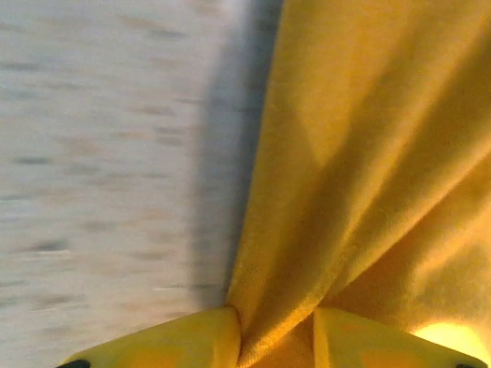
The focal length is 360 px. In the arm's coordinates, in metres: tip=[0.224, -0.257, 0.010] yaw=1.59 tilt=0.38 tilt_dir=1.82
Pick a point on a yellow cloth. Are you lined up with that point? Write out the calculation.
Yellow cloth: pixel (403, 208)
Spot straight below the gripper: (270, 325)
Gap right in the image ≈ 0.035 m
Gap up in the image ≈ 0.028 m
Image right, in the arm's axes = (cos(yaw), sin(yaw)) = (cos(1.59), sin(1.59)) = (-0.019, 1.000)
Image up, in the arm's axes = (-sin(yaw), cos(yaw)) = (-1.000, -0.019)
Move = gap right * image right + gap up * image up = 0.035 * (-0.019, 1.000) + 0.028 * (-1.000, -0.019) = (-0.029, 0.034) m
Goal = tip + move = (0.224, -0.257) + (-0.029, 0.034) = (0.195, -0.223) m
Length of the move = sqrt((-0.029)^2 + 0.034^2) = 0.045 m
Lined up (within 0.02 m)? 0.045 >= 0.02, so no
